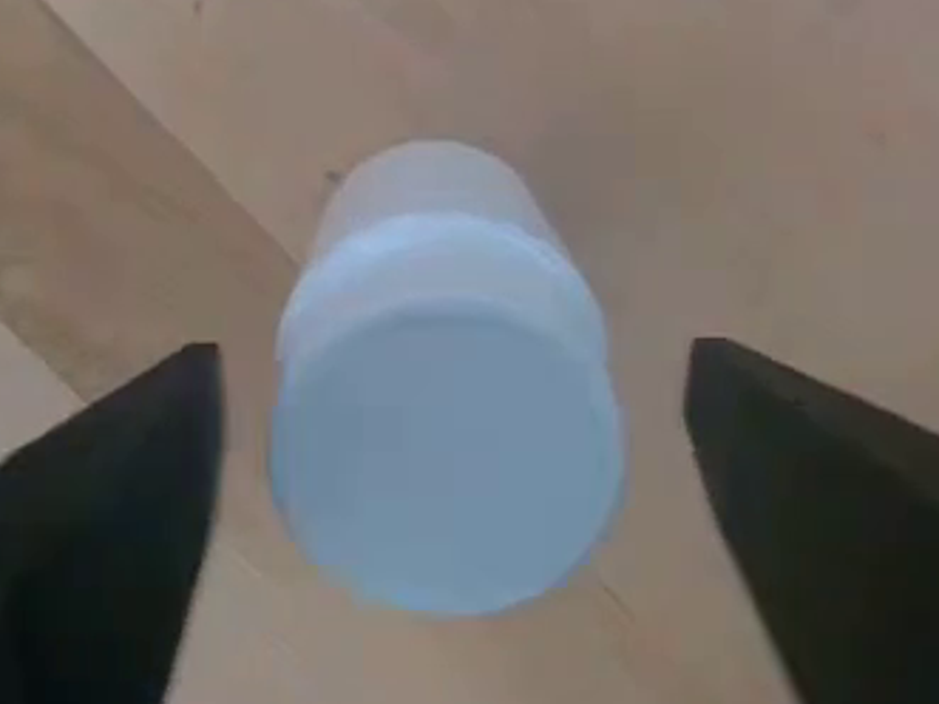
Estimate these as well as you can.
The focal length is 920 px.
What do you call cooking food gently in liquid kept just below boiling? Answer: Simmering
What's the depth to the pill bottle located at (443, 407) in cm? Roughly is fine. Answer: around 10 centimetres
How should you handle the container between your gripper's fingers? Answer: Close your fingers gently around its sides and keep it upright so it doesn't tip over.
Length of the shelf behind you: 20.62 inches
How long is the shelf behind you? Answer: The shelf behind you is 20.62 inches long.
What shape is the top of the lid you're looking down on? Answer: Round, like a disc
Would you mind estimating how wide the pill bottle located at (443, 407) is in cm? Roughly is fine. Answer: around 4 centimetres
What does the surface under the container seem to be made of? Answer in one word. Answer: Wood
